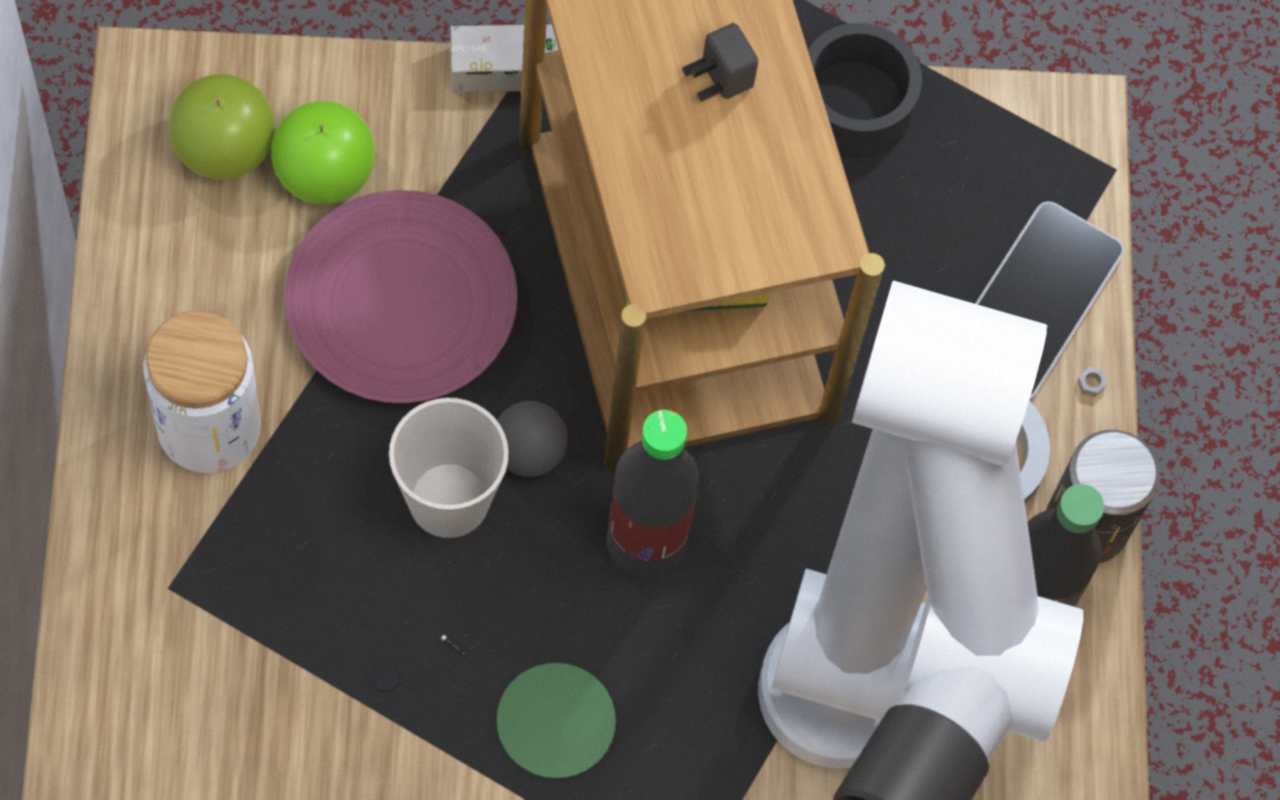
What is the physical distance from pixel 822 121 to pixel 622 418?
26.8 centimetres

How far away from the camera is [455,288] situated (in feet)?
8.388

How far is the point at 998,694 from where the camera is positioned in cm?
209.0

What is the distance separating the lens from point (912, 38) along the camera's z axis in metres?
3.451

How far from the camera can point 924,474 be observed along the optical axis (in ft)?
6.620

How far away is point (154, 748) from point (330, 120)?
0.496 meters

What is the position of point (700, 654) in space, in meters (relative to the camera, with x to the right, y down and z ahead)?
(0.045, 0.189, 2.462)

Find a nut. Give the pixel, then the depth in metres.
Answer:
(1095, 375), 2.557 metres

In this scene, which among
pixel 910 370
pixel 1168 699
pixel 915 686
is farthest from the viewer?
pixel 1168 699

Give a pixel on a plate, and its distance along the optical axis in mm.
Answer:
(400, 296), 2552 mm

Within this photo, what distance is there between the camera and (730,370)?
7.857ft

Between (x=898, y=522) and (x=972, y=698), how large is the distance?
0.397 ft

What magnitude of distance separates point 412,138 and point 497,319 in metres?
0.176

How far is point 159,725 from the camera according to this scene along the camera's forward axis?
95.31 inches

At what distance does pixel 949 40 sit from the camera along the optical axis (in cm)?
345.2

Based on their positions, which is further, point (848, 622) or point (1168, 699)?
point (1168, 699)

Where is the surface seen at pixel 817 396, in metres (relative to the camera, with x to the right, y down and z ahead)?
(0.136, -0.003, 2.531)

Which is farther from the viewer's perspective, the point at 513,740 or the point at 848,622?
the point at 513,740

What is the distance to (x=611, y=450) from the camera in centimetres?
247.2
